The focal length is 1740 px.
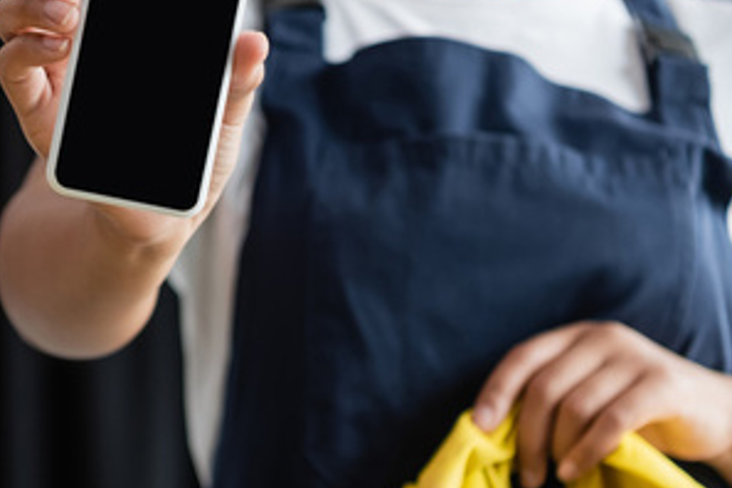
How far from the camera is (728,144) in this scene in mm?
965

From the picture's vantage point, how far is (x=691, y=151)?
36.5 inches

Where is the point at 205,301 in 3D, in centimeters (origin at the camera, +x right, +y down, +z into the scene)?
(-9, 3, 93)

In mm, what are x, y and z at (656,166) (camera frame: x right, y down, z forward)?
(149, -40, 919)

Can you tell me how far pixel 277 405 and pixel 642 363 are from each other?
18 centimetres

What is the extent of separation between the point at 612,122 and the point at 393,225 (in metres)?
0.13

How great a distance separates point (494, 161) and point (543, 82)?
0.20 feet

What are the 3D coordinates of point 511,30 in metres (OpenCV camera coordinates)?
(0.08, -0.12, 0.97)

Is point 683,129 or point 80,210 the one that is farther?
point 683,129

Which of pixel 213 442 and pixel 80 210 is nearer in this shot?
pixel 80 210

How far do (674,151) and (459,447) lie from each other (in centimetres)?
21

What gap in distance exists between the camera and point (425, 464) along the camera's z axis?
2.89ft

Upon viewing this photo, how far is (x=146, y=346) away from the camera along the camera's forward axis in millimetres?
4030

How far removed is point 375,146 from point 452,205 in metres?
0.05

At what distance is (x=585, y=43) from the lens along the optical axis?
38.4 inches

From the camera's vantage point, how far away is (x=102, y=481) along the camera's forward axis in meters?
4.00

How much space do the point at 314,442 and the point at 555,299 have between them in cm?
14

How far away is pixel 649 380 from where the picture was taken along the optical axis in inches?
32.1

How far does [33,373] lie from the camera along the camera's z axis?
13.2ft

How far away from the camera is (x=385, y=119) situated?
0.91 meters

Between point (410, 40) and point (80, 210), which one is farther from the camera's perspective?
point (410, 40)
